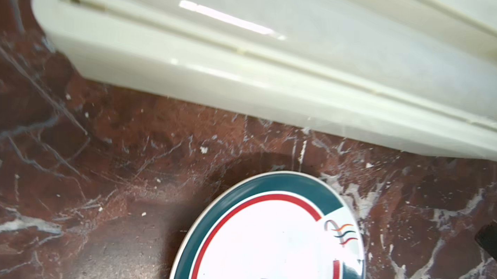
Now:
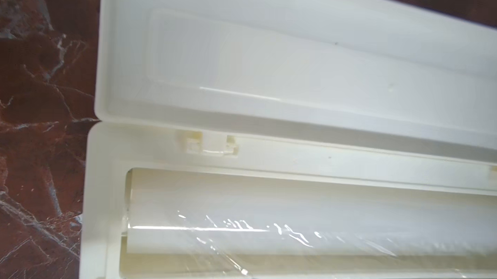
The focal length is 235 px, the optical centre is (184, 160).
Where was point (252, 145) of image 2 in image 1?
out of view
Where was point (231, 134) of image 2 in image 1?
out of view
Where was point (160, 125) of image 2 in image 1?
out of view
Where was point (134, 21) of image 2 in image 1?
out of view
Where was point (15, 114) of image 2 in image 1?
out of view
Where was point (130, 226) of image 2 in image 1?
out of view
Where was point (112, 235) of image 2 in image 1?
out of view
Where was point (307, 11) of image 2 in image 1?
out of view
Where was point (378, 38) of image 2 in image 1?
out of view
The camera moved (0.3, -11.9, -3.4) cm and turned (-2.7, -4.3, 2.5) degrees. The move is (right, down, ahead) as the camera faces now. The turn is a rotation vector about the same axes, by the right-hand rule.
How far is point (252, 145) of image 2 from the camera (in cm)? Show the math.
Same point in image 1: out of view, so can't triangulate
Depth by eye ≈ 12.8 cm
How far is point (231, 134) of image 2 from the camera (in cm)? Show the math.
Same point in image 1: out of view, so can't triangulate
Depth by eye ≈ 12.4 cm
